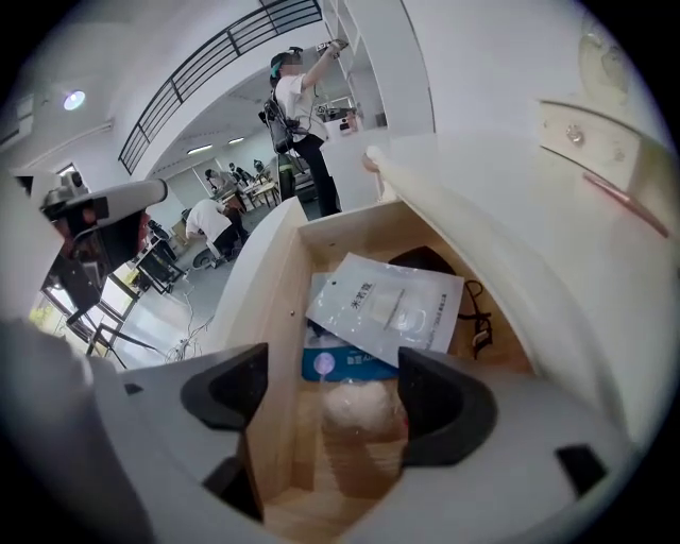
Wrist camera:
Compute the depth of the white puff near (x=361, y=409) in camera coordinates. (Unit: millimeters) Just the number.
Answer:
120
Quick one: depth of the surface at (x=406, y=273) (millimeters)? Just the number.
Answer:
183
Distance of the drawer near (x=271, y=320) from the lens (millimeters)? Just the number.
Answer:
139
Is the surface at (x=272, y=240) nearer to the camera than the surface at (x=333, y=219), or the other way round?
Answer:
surface at (x=272, y=240)
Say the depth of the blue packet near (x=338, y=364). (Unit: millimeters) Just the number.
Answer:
155
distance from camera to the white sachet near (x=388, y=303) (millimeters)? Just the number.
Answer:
168
